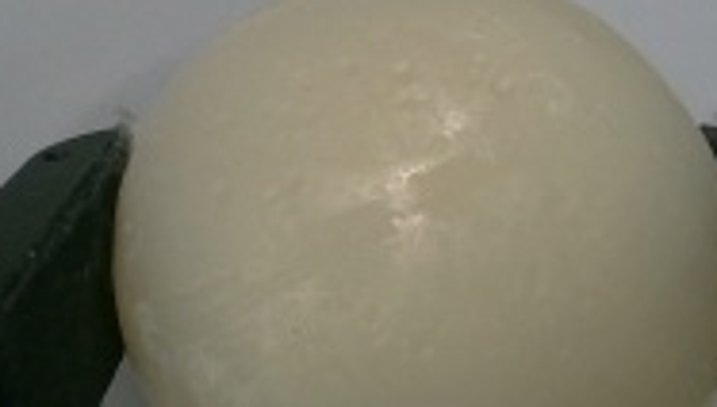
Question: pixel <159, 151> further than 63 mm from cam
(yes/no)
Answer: Yes.

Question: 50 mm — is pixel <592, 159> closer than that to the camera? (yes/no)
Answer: No.

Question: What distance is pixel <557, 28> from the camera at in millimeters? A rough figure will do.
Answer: 83

